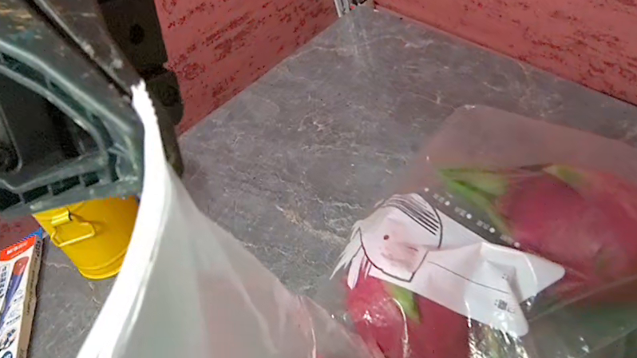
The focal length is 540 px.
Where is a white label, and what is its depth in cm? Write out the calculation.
Pixel: (412, 247)
Endpoints: (355, 225), (520, 308)
Apparent size = sqrt((520 - 355)^2 + (308 - 225)^2) = 185 px
True size ≈ 12.7 cm
Depth = focal length * true size / apparent size = 540 * 12.7 / 185 = 37.1 cm
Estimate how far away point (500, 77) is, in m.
0.602
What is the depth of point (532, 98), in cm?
56.7
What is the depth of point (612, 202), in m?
0.351
